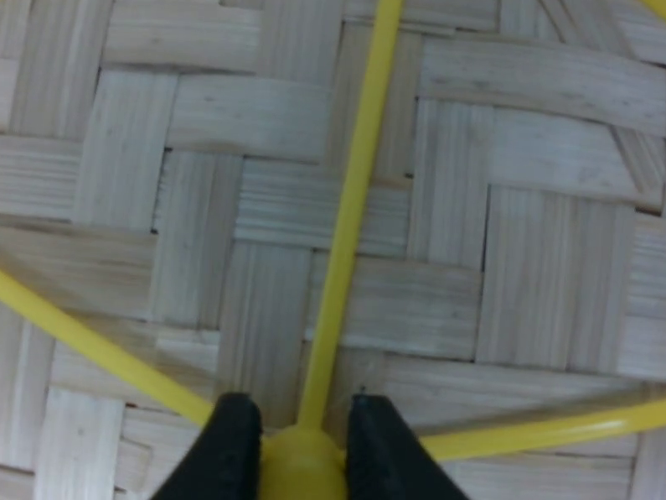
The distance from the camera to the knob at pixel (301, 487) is 4.1 in.
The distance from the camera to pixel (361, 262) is 4.7 in.
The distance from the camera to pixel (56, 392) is 4.8 in.
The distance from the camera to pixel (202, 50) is 4.9 in.
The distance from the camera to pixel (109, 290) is 4.7 in.
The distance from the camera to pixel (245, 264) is 4.6 in.
